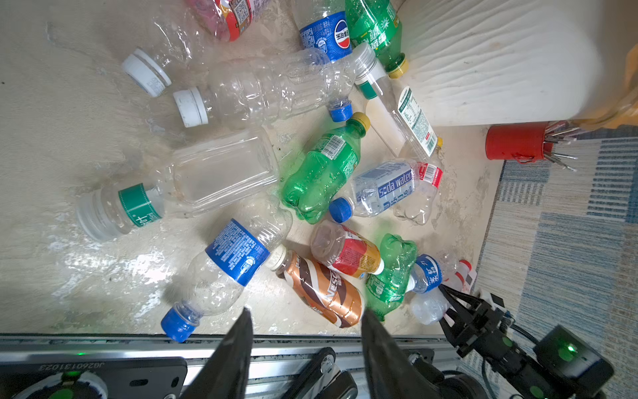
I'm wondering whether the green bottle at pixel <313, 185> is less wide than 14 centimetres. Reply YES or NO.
YES

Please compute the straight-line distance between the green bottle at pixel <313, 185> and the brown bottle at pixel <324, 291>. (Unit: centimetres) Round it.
about 13 centimetres

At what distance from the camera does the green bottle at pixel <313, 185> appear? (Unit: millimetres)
about 266 millimetres

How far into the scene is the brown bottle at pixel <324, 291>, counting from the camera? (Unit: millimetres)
about 288 millimetres

